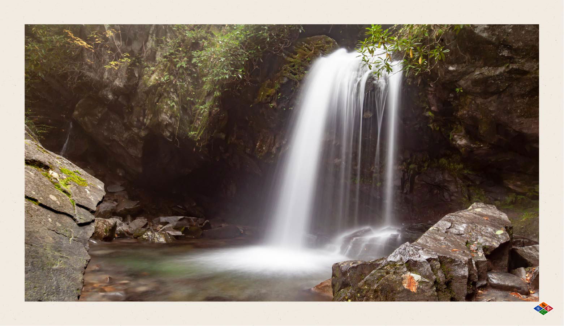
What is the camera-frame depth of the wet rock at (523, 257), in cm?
390.0
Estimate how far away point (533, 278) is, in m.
3.27
